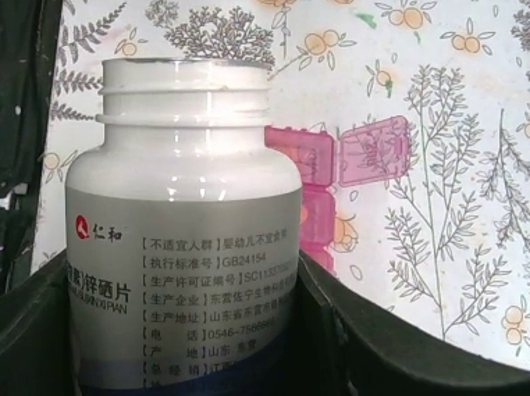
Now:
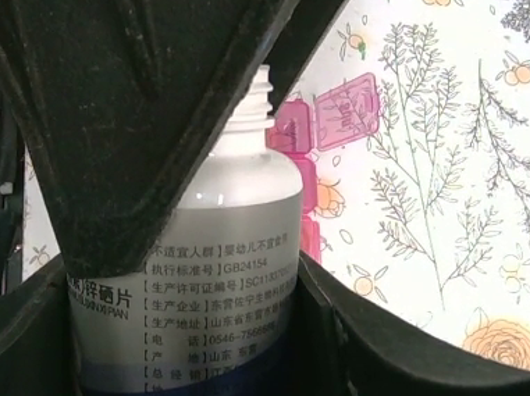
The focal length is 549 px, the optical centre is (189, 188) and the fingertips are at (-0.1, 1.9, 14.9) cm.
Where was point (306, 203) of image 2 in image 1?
[323, 237]
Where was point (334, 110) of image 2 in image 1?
[356, 145]
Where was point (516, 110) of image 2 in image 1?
out of view
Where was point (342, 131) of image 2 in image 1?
[364, 168]
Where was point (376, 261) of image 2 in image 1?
[383, 300]
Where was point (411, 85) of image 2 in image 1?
[433, 128]
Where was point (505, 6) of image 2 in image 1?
out of view
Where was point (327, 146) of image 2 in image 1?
[349, 183]
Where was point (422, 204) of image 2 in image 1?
[433, 248]
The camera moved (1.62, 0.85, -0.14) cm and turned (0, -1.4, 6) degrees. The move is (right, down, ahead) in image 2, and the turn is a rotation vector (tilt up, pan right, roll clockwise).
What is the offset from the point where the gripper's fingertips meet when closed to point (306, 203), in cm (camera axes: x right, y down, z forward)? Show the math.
Same point in image 1: (323, 237)
Lens distortion: small
Without the rotation = (323, 237) rotated by (0, 1.4, -6) degrees = (342, 222)
Disparity in x = 342 − 306 = 36 px
Pixels from centre = 342 − 189 = 153 px
Depth = (focal length × move right − pixels from centre × move ahead) / disparity = (549 × 1.62 − 153 × (-0.14)) / 36 = (889.38 − (-21.42)) / 36 = 910.8 / 36 = 25.3 cm
Right of the camera = (x − centre x) × depth / focal length = (306 − 189) × 25.3 / 549 = 5.4 cm
Down from the camera = (y − centre y) × depth / focal length = (203 − 188) × 25.3 / 549 = 0.7 cm
From the fingertips = (right, down, depth) − fingertips = (5.4, 0.7, 25.3) − (-0.1, 1.9, 14.9) = (5.5, -1.2, 10.4) cm
If I closed now, would that point be between the fingertips? no
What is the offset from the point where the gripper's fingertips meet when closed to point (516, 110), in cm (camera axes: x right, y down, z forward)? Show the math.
Same point in image 1: out of view, so can't triangulate
Depth ≈ 29.1 cm
Right of the camera ≈ 17.6 cm
Down from the camera ≈ -4.2 cm
From the fingertips = (right, down, depth) − fingertips = (17.6, -4.2, 29.1) − (-0.1, 1.9, 14.9) = (17.7, -6.1, 14.2) cm
If I closed now, would that point be between the fingertips? no
